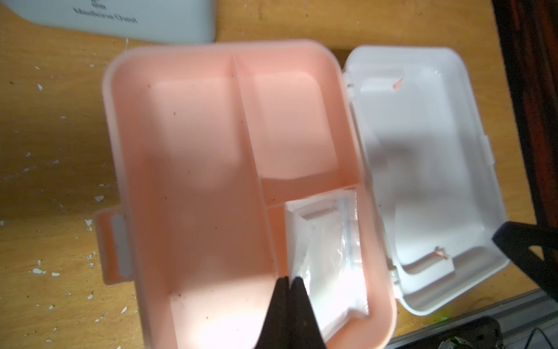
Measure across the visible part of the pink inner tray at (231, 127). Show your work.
Real size ≈ 15.1 cm
Opposite edges: (125, 219), (363, 181)
Size in the image = √((363 - 125)² + (219 - 181)²) = 241 px
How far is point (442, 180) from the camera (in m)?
0.199
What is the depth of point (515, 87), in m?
0.404
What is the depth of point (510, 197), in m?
0.365
